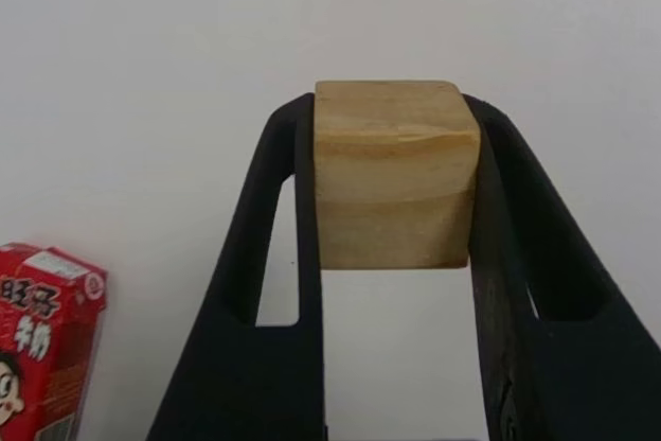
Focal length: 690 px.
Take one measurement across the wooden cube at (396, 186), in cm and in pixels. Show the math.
Real span ≈ 3.1 cm
Opposite edges: (396, 82), (396, 268)
Span in pixels = 268 - 82 = 186 px
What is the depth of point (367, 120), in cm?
10.6
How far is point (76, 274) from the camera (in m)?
0.298
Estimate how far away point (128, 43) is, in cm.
31.6
